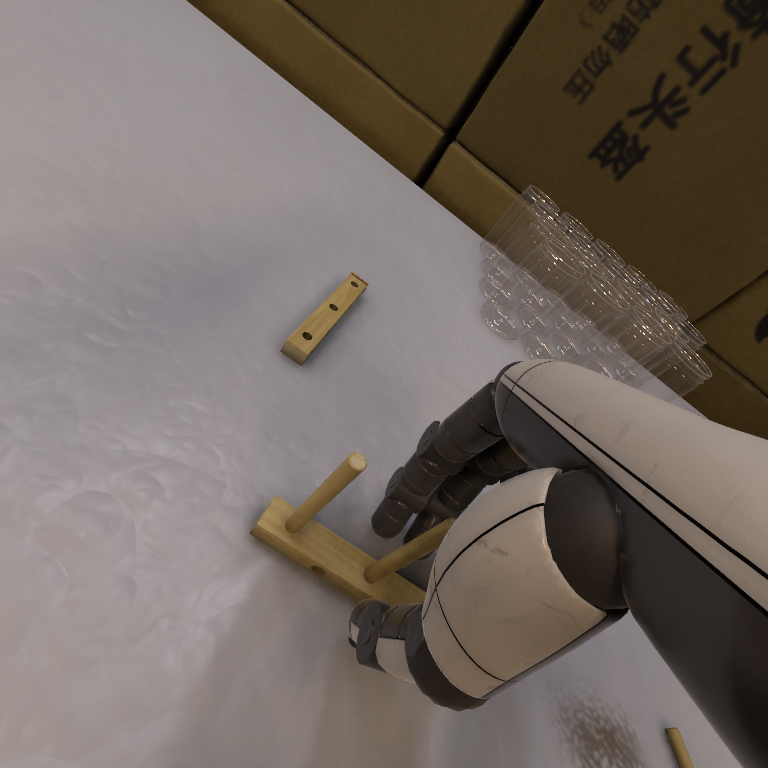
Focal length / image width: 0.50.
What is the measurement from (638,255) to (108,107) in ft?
2.653

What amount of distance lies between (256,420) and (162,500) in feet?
0.246

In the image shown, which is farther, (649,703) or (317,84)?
(317,84)

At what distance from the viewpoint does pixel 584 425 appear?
105 millimetres

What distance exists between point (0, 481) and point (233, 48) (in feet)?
2.513

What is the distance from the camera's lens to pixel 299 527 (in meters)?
0.215

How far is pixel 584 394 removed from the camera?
0.378 ft

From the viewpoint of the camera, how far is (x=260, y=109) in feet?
1.878

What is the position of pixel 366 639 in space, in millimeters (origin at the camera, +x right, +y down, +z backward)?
(-7, 105, -166)

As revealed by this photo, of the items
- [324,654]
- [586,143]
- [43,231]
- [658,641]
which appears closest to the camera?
[658,641]

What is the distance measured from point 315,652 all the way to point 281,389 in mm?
165

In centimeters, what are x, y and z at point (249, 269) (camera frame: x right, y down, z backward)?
(-11.9, -10.1, -35.6)

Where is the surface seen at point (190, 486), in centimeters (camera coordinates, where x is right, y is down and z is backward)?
(-10.7, 5.6, -22.3)

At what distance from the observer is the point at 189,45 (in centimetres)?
57.6

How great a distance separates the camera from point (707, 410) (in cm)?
85.9

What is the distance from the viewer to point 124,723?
0.158 m

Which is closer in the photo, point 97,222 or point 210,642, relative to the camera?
point 210,642

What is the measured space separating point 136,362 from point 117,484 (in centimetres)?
8.0

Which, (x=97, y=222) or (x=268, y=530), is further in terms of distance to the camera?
(x=97, y=222)

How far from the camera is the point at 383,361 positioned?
0.377m

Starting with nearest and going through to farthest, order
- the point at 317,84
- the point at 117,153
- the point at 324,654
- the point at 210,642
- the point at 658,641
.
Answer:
the point at 658,641 < the point at 210,642 < the point at 324,654 < the point at 117,153 < the point at 317,84

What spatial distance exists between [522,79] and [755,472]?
77.4 centimetres

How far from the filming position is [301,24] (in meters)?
0.682
